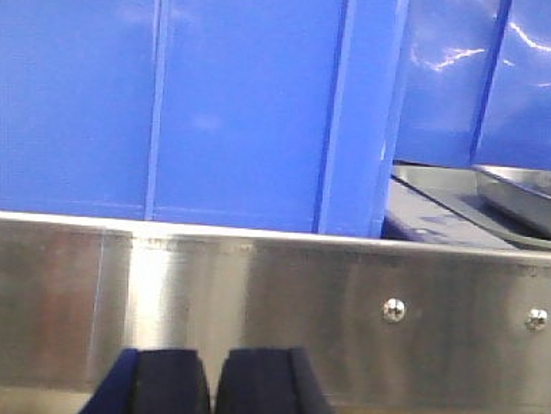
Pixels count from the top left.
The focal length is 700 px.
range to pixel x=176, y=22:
270 mm
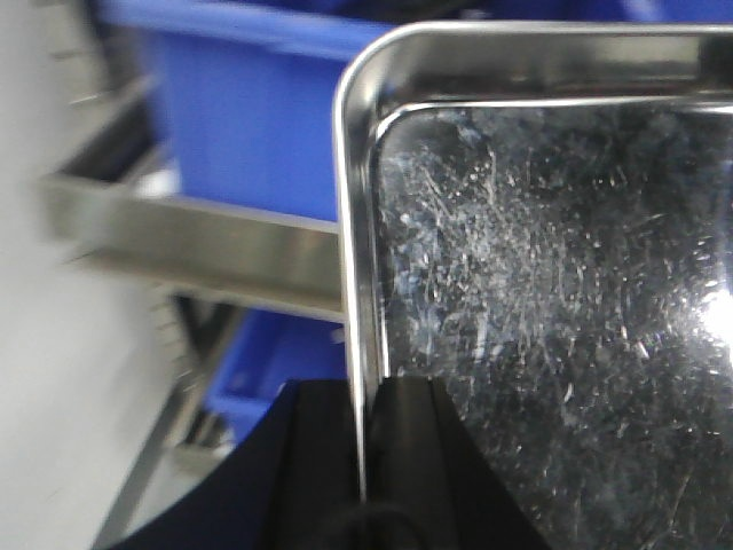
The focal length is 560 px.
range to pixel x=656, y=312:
162 mm
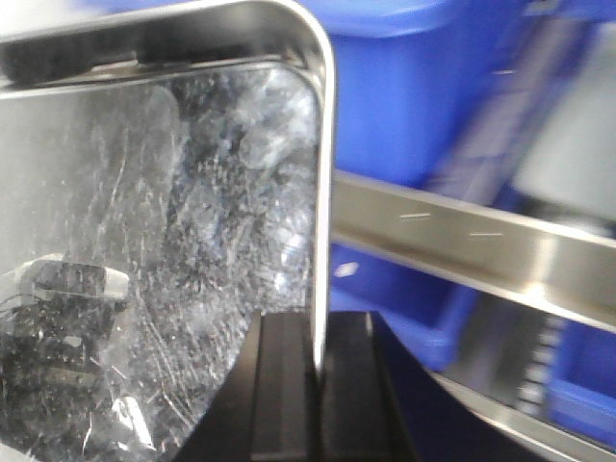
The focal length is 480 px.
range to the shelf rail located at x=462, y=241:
368 mm
